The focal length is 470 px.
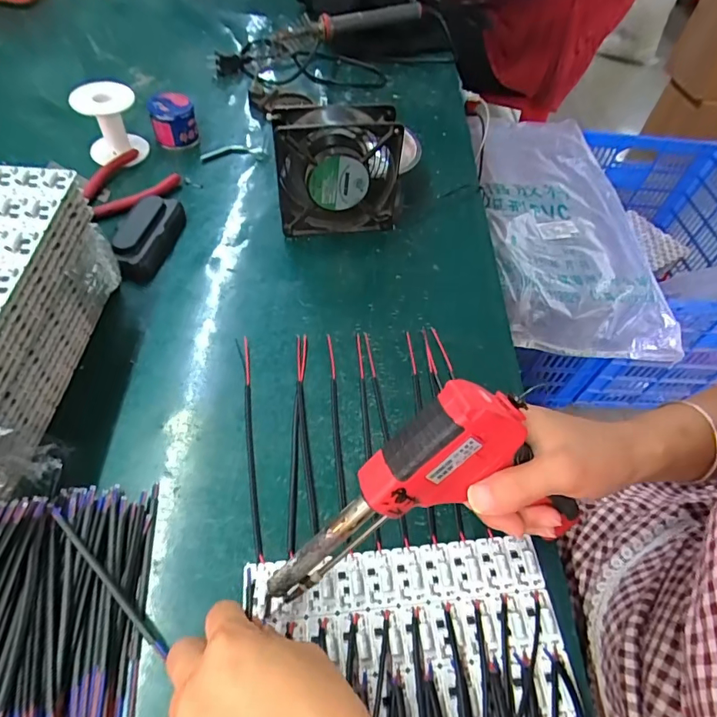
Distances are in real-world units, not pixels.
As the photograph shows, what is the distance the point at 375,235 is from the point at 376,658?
39.2cm

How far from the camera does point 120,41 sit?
0.747m

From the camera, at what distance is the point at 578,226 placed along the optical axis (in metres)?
1.044

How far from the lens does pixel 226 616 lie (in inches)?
9.28

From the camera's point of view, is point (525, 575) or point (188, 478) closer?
point (525, 575)

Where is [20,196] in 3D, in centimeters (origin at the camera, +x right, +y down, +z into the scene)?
(-24.3, -11.6, 33.8)

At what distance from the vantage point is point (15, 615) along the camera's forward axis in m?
0.264

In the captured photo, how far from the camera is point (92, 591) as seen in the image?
28.7 cm

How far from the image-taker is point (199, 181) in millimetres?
540

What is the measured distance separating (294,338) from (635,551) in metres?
0.350

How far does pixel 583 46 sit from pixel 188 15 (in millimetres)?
1166

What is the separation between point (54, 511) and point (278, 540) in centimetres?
14.5

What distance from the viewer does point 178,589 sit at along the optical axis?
30.4cm

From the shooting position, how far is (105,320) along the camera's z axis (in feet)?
1.385

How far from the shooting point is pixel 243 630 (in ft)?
0.737

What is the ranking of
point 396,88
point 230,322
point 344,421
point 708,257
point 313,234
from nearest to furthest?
point 344,421
point 230,322
point 313,234
point 396,88
point 708,257

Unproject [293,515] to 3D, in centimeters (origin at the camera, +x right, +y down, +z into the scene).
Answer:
(-4.7, 11.2, 33.7)

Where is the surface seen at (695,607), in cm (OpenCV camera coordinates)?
(17.7, 13.1, 24.8)

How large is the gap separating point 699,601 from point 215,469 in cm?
30.8

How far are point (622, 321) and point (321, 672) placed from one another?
2.952 ft

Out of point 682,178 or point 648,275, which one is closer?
point 648,275

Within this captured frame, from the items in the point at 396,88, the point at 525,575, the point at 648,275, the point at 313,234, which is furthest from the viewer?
the point at 648,275

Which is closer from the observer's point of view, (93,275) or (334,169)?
(93,275)
